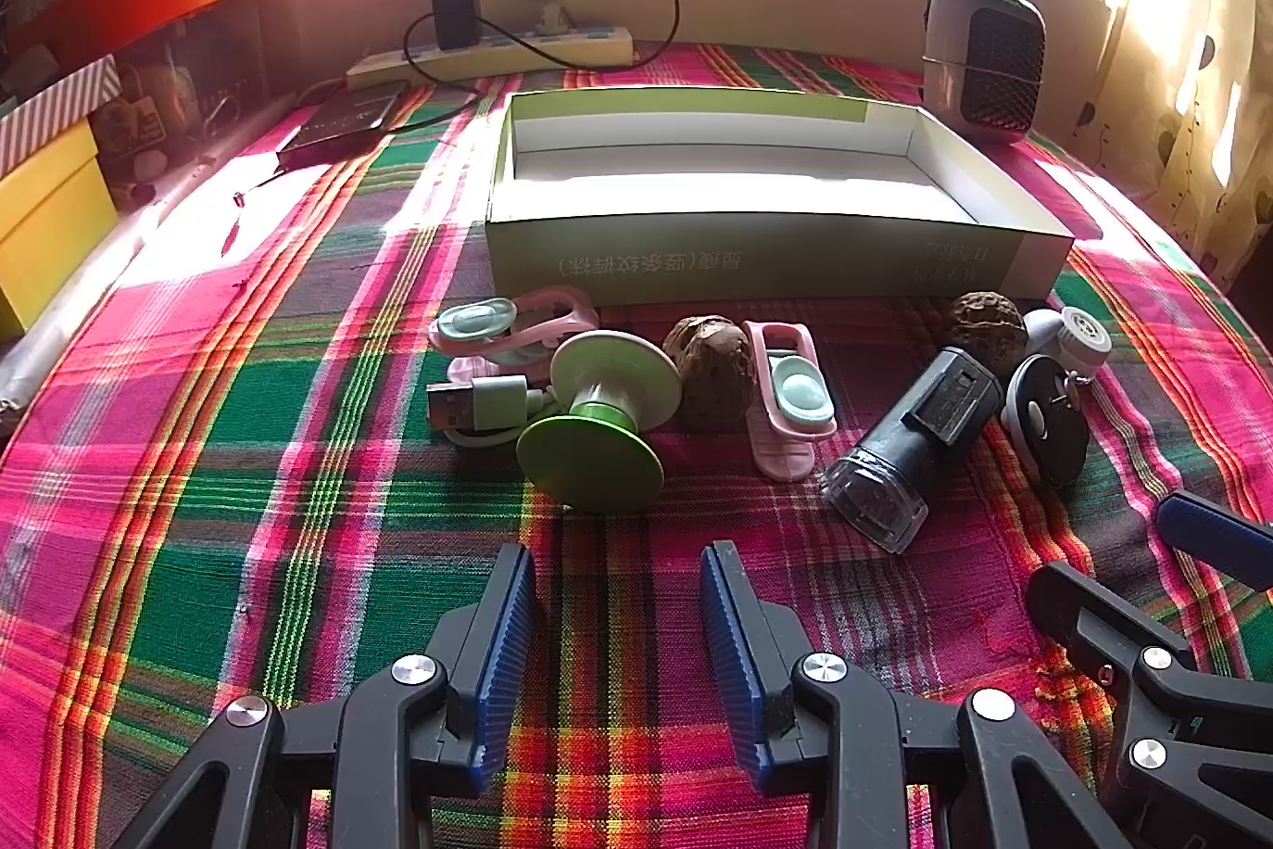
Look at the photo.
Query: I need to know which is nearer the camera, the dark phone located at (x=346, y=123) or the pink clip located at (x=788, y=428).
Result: the pink clip
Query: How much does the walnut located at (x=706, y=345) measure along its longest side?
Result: 0.030 m
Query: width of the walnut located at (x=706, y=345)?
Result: 0.018 m
